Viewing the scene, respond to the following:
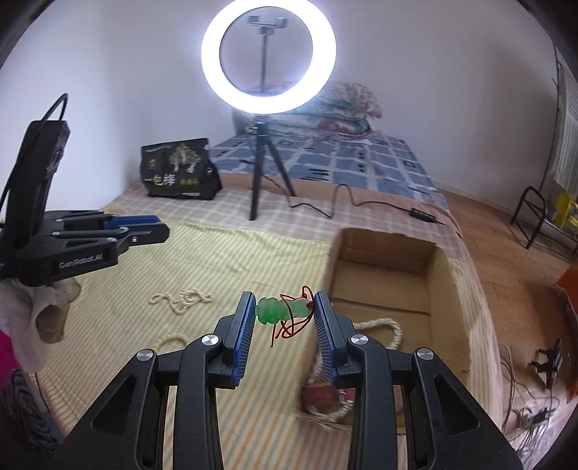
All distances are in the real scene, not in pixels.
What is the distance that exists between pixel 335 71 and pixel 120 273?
159.5 cm

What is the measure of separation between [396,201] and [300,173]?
315mm

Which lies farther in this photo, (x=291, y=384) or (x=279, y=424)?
(x=291, y=384)

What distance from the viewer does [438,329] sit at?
0.726ft

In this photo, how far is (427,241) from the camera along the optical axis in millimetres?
283

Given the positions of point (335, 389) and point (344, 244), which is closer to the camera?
point (335, 389)

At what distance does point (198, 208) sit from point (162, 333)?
1.027 feet

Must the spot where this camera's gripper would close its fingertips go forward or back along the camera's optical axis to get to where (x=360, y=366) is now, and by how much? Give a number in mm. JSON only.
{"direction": "back", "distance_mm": 65}

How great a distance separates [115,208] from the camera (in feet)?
1.575

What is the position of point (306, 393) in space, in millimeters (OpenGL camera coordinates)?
(18, -126, -151)

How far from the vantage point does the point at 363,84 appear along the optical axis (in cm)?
115.3

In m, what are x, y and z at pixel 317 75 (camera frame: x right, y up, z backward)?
(0.054, 0.271, -0.288)

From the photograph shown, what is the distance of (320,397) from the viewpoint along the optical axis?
146 mm

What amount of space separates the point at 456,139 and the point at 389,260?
1542 mm

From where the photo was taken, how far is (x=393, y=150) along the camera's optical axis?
998 mm

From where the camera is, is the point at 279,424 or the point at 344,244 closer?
the point at 279,424

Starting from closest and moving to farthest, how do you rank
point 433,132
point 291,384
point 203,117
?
point 291,384 < point 203,117 < point 433,132

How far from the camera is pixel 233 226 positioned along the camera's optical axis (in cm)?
42.8

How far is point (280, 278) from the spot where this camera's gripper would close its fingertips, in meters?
0.196

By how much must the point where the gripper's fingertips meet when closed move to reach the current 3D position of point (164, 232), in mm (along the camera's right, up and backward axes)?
(-111, 44, -53)

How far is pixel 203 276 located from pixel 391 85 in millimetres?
1573

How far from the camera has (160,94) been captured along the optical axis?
58.9cm

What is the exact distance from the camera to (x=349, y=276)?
0.318 meters

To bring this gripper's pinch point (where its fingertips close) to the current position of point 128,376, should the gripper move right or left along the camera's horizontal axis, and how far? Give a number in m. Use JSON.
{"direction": "left", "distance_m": 0.051}

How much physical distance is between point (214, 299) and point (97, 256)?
0.666 feet

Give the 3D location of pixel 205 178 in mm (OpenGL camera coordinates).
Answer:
(-188, 147, -491)

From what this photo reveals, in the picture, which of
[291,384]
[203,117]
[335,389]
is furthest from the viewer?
[203,117]
